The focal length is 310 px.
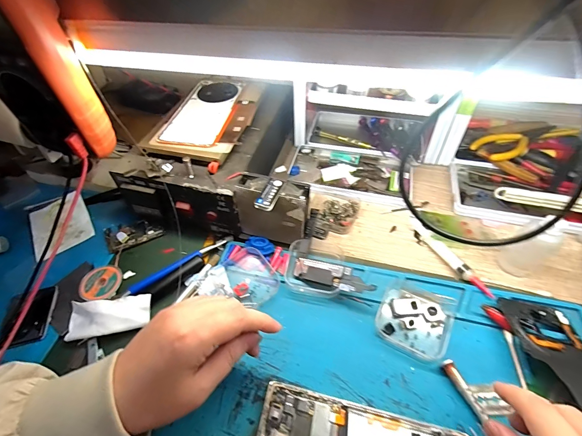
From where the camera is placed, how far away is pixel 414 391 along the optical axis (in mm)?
290

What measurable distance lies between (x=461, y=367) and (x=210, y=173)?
31.9 centimetres

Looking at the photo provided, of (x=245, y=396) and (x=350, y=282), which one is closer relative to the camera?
(x=245, y=396)

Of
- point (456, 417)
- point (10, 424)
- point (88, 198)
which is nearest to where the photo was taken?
point (10, 424)

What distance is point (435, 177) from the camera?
1.556 feet

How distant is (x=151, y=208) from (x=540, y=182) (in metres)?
0.511

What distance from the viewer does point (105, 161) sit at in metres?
0.487

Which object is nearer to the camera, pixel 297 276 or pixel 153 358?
pixel 153 358

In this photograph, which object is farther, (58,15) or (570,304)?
(570,304)

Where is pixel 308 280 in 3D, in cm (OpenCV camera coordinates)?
(1.8, 6.9, 35.1)

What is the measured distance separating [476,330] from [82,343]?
399mm

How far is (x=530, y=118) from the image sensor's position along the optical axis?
491 millimetres

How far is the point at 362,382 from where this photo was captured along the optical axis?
29.4 cm

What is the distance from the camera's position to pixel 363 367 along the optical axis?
0.988 ft

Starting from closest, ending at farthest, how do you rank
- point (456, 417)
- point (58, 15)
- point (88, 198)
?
point (58, 15), point (456, 417), point (88, 198)

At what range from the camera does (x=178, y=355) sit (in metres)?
0.217

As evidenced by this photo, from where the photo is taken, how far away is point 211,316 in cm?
23.7

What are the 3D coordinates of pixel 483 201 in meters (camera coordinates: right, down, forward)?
(0.257, -0.024, 0.437)

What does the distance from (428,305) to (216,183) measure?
10.13 inches

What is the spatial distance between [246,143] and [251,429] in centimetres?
30.4

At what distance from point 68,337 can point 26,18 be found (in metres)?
0.290

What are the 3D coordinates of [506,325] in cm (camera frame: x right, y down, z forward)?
(20.2, 10.0, 31.5)

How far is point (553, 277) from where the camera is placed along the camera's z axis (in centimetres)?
36.6
